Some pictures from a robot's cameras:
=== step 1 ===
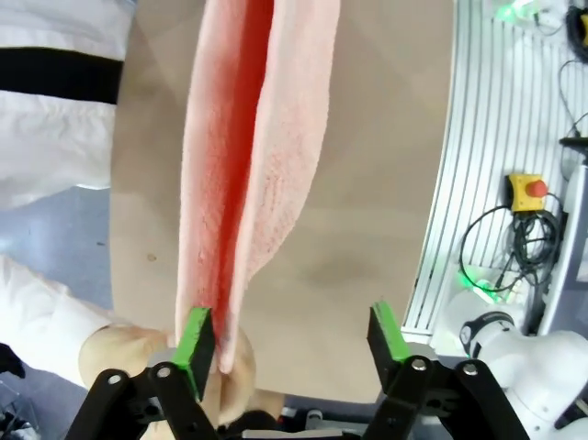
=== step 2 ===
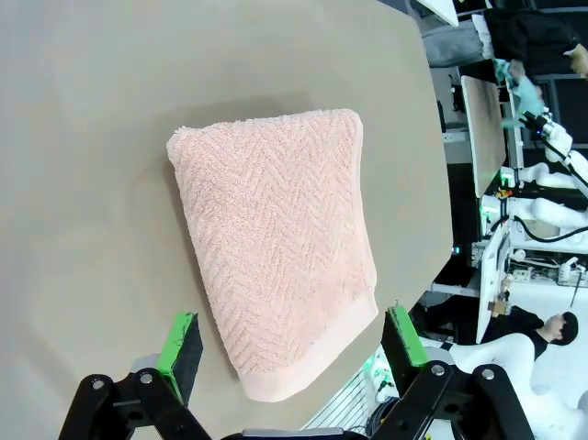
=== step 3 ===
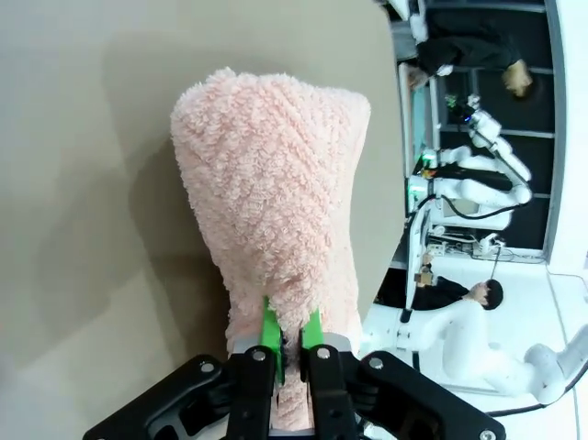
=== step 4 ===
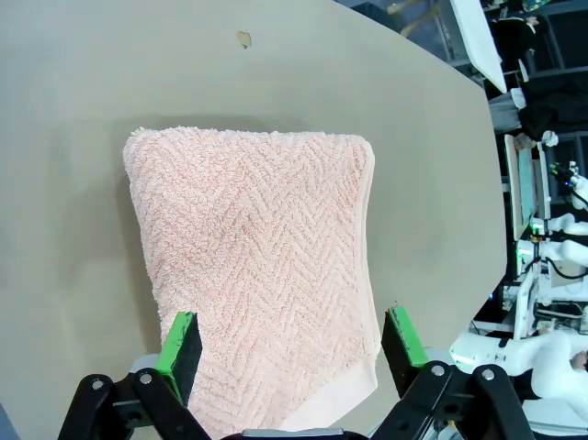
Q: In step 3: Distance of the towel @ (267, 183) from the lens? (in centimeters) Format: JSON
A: {"answer_cm": 13.0}
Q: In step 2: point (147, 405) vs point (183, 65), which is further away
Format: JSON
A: {"answer": "point (183, 65)"}
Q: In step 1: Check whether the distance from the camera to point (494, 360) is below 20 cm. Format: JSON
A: {"answer": false}
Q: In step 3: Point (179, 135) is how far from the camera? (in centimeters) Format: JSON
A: {"answer_cm": 12.8}
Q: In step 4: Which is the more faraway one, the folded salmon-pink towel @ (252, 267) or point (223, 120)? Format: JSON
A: {"answer": "point (223, 120)"}
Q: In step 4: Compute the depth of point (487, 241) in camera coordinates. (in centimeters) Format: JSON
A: {"answer_cm": 77.5}
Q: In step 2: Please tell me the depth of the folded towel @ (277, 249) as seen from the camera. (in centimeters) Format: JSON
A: {"answer_cm": 26.6}
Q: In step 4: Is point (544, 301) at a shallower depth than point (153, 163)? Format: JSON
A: {"answer": false}
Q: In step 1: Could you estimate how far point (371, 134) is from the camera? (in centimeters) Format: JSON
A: {"answer_cm": 52.7}
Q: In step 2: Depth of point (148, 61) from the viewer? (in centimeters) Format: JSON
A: {"answer_cm": 23.5}
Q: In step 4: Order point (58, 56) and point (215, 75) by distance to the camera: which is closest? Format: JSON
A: {"answer": "point (58, 56)"}
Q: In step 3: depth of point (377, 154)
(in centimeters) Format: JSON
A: {"answer_cm": 59.5}
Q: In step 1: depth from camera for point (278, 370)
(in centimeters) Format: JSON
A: {"answer_cm": 63.9}
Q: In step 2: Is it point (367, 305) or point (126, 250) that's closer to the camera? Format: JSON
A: {"answer": "point (126, 250)"}
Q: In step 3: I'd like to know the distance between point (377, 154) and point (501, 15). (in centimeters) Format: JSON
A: {"answer_cm": 417.7}
